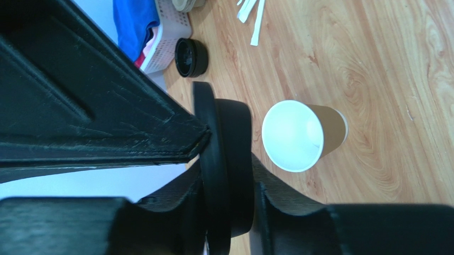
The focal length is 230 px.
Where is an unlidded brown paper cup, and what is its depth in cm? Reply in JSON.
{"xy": [305, 128], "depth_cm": 32.2}
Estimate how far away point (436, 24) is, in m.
0.233
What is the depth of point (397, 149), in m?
0.272
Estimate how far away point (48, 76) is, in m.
0.069
